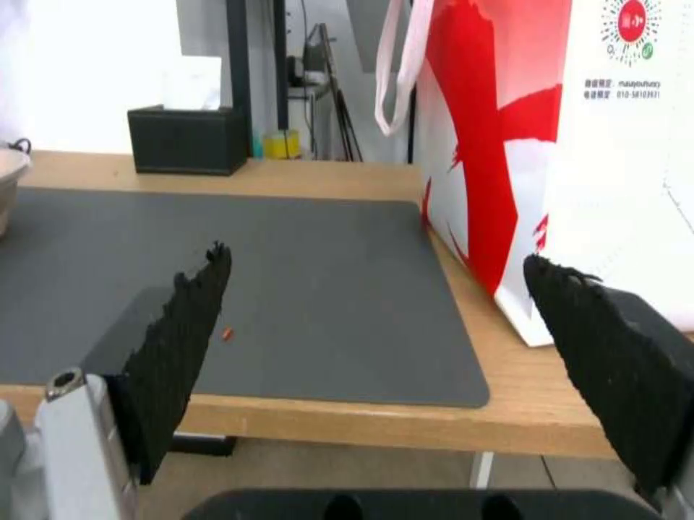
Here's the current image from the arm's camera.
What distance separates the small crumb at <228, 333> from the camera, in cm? 30.2 cm
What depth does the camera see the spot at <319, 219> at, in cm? 52.4 cm
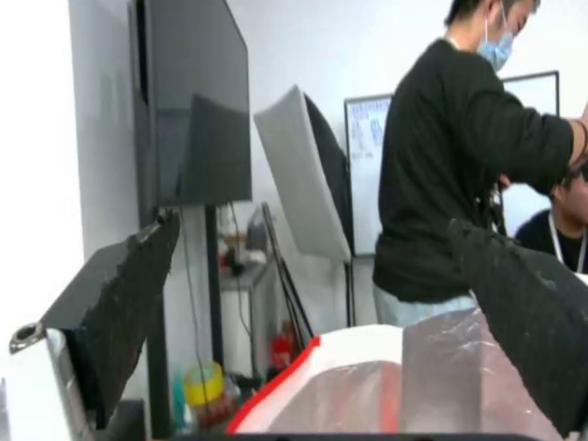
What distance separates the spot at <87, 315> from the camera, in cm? 6.9 cm
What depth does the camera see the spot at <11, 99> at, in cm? 70.1 cm
